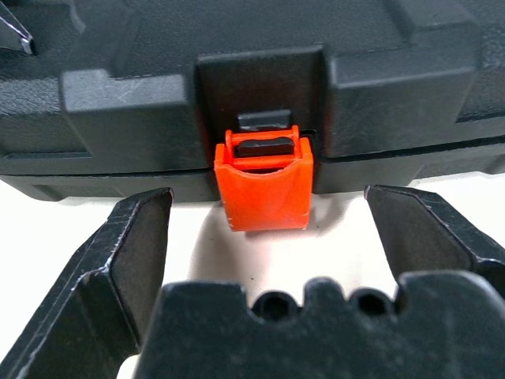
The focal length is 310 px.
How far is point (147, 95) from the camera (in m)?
0.080
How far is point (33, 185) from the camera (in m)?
0.115
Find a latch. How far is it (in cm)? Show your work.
Position in the image: (263, 182)
Edge pixels: (216, 181), (312, 176)
Apparent size = sqrt((312 - 216)**2 + (181 - 176)**2) = 96 px
True size ~ 2.8 cm
Depth = focal length * true size / apparent size = 310 * 2.8 / 96 = 9.0 cm
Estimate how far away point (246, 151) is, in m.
0.092
